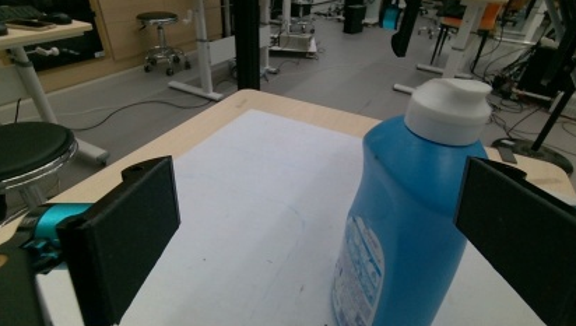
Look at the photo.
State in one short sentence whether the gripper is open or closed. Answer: The gripper is open.
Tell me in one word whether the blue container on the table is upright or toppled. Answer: Upright
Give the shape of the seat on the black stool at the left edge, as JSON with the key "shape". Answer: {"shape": "round"}
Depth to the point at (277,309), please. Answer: 0.24 metres
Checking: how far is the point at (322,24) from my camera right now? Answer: 4.62 metres
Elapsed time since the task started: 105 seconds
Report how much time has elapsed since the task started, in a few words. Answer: 105 seconds
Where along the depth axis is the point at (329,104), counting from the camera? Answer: 2.23 metres
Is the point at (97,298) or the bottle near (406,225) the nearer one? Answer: the point at (97,298)
